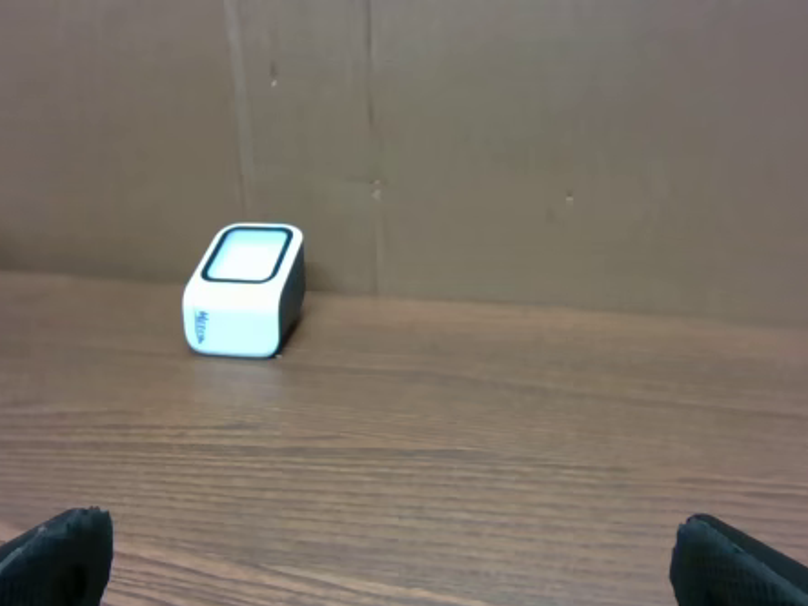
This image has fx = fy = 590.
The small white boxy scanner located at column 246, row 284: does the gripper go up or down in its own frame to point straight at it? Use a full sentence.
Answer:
In gripper coordinates, pointing straight at the small white boxy scanner located at column 246, row 284 requires the gripper to move down.
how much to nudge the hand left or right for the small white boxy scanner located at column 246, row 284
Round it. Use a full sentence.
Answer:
Taken left-right from the claw, the small white boxy scanner located at column 246, row 284 is located 0.13m to the left.
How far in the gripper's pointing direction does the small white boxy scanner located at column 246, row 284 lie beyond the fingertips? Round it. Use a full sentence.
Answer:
In the pointing direction, the distance still to close between the jaws and the small white boxy scanner located at column 246, row 284 is 0.41m.
